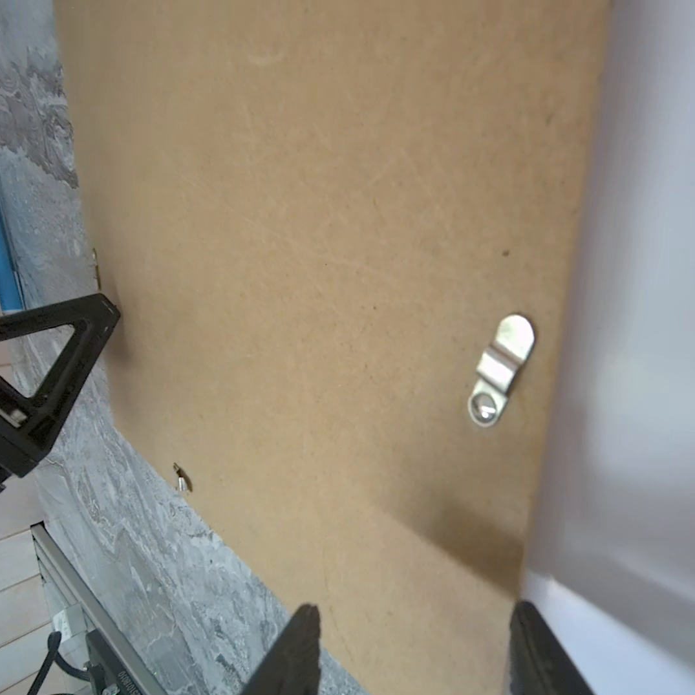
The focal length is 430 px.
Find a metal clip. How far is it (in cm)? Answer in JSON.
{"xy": [508, 351], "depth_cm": 8.7}
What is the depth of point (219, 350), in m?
0.162
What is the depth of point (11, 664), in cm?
60.4
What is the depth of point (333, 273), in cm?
11.1
